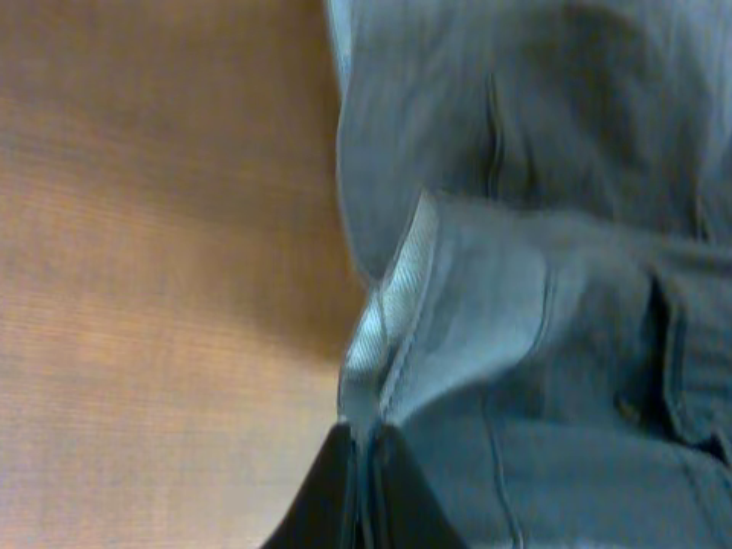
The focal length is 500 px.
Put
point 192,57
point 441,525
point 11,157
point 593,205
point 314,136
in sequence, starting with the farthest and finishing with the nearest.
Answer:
1. point 593,205
2. point 314,136
3. point 192,57
4. point 11,157
5. point 441,525

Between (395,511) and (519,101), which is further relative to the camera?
(519,101)

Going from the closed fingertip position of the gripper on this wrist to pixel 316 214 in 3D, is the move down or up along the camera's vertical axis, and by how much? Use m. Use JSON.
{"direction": "up", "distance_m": 0.066}

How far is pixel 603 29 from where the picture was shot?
339 mm

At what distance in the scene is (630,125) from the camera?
350 millimetres

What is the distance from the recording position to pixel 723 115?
0.387 meters

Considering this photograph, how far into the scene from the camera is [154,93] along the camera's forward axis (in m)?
0.233

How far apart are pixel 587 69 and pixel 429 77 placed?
0.411 ft

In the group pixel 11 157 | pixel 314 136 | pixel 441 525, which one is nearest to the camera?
pixel 441 525

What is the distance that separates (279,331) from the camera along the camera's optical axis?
258 millimetres

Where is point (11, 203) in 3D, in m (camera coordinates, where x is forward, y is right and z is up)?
(0.212, -0.152, 0.030)

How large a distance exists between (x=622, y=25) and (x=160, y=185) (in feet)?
1.073

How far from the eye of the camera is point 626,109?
0.348m

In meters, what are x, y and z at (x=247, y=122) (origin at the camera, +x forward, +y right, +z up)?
(0.249, -0.059, 0.076)

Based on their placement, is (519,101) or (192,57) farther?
(519,101)

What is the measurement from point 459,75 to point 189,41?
0.155 metres

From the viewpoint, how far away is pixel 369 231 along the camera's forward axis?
0.277m

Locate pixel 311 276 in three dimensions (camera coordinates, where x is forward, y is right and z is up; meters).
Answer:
(0.264, -0.029, -0.001)

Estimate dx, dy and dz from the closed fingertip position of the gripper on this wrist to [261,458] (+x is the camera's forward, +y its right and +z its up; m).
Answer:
(0.160, -0.054, -0.061)

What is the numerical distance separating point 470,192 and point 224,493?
0.216m

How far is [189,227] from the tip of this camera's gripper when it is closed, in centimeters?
17.7

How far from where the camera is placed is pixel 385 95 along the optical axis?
0.922 ft

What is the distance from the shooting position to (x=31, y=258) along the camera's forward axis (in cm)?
21.5

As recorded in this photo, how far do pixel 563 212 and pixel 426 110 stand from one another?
4.57 inches

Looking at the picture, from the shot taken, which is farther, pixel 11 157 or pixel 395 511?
pixel 11 157

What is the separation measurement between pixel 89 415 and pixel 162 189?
0.109 metres

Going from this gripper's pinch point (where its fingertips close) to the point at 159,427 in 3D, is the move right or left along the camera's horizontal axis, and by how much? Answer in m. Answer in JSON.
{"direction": "left", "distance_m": 0.099}
